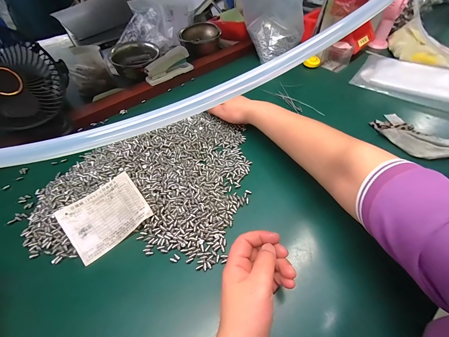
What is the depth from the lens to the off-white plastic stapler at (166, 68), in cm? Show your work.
Edge pixels: (146, 73), (189, 54)
Physical span across the line of sight ≈ 11.6 cm
Apparent span = √((189 - 146)² + (73 - 54)²) = 47 px
Focal length ≈ 220 px
Distance from the camera = focal length · physical span / apparent span = 220 · 11.6 / 47 = 54.3 cm
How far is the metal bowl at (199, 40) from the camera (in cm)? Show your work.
Edge pixels: (180, 44), (220, 29)
Physical span across the line of sight ≈ 12.4 cm
Apparent span = √((220 - 180)² + (44 - 29)²) = 43 px
Distance from the camera = focal length · physical span / apparent span = 220 · 12.4 / 43 = 63.4 cm
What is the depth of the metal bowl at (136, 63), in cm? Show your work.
Edge pixels: (108, 55), (159, 55)
Physical span across the line of sight ≈ 13.3 cm
Apparent span = 159 - 108 = 51 px
Distance from the camera = focal length · physical span / apparent span = 220 · 13.3 / 51 = 57.4 cm
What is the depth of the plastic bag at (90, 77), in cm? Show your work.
Edge pixels: (75, 46), (98, 95)
Physical span across the line of sight ≈ 13.8 cm
Apparent span = √((98 - 75)² + (95 - 46)²) = 54 px
Distance from the camera = focal length · physical span / apparent span = 220 · 13.8 / 54 = 56.2 cm
